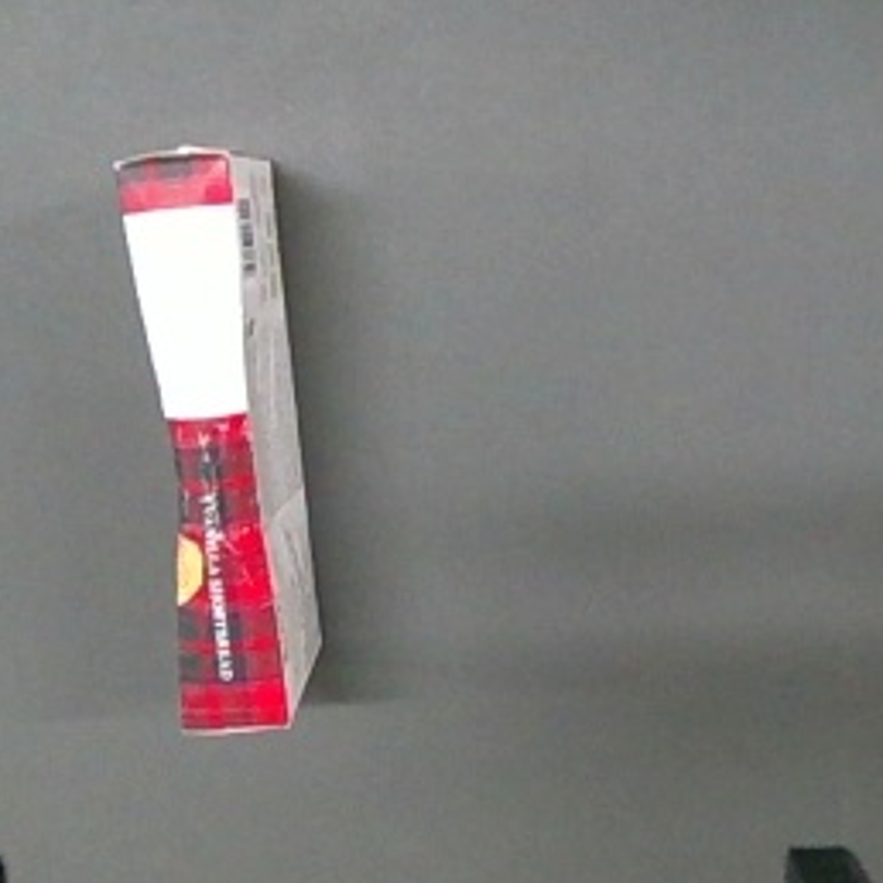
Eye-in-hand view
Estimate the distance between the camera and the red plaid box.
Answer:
about 43 centimetres
